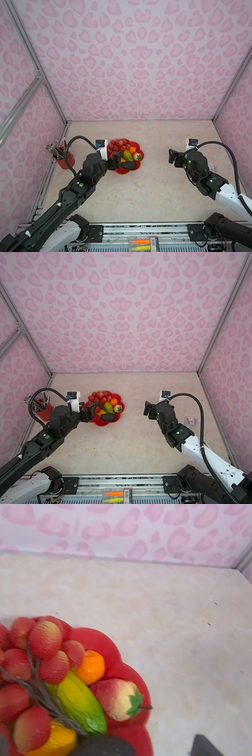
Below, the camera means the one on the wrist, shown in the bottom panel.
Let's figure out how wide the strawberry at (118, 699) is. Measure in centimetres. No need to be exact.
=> Maybe 5 centimetres.
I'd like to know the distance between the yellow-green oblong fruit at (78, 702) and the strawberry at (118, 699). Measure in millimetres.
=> I'd say 50 millimetres.
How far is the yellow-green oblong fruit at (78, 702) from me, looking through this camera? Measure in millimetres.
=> That's 297 millimetres.
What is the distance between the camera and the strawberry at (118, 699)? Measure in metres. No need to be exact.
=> Depth: 0.30 metres.
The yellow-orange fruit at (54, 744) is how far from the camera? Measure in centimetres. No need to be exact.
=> 26 centimetres.
